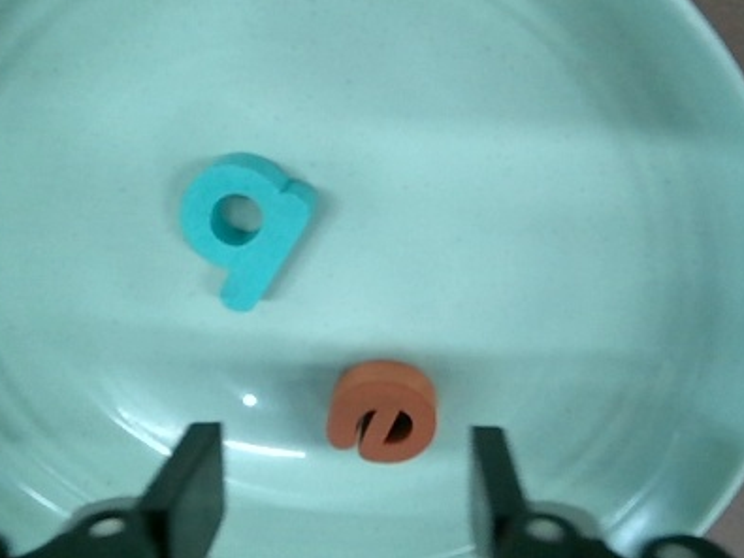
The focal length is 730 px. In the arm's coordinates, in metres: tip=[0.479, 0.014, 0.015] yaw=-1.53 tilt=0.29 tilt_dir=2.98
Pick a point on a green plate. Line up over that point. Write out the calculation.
Green plate: at (545, 83)
Spot straight below the gripper: (353, 440)
Error right in the image ≈ 0.039 m
Error up in the image ≈ 0.084 m
Image right, in the arm's axes = (cos(yaw), sin(yaw)) = (cos(-1.53), sin(-1.53)) = (0.041, -0.999)
Image up, in the arm's axes = (-sin(yaw), cos(yaw)) = (0.999, 0.041)
Move = error right * image right + error up * image up = 0.039 * (0.041, -0.999) + 0.084 * (0.999, 0.041) = (0.086, -0.036) m
New position = tip + move = (0.479, 0.014) + (0.086, -0.036) = (0.565, -0.022) m
Distance to move = sqrt(0.086^2 + (-0.036)^2) = 0.093 m
Lined up to begin with (within 0.02 m)? 0.093 >= 0.02, so no
